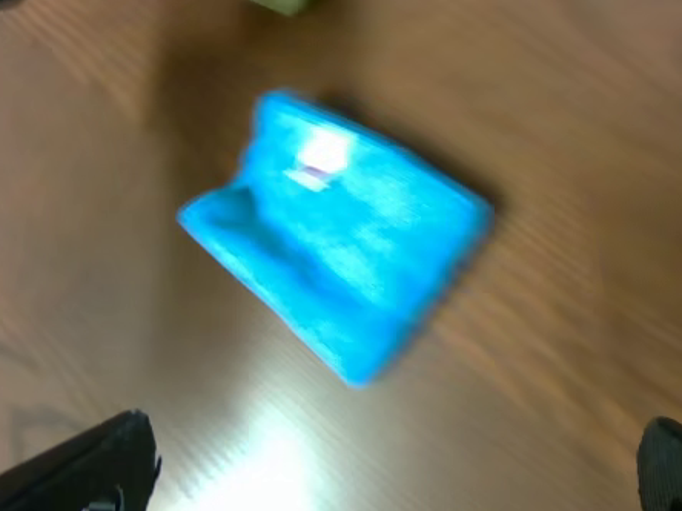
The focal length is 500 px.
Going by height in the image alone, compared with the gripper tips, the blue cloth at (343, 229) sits higher.
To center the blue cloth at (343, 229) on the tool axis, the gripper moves 3.0 cm to the left and 2.7 cm down.
